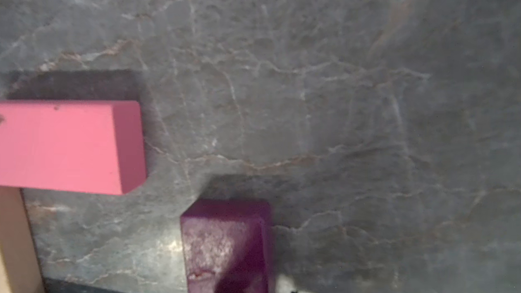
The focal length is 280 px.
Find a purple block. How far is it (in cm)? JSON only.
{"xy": [225, 229], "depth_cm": 8.8}
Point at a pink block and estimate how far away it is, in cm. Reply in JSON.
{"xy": [44, 145], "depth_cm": 9.5}
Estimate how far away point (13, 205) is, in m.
0.117
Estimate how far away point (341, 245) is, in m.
0.098
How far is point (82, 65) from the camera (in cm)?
10.2
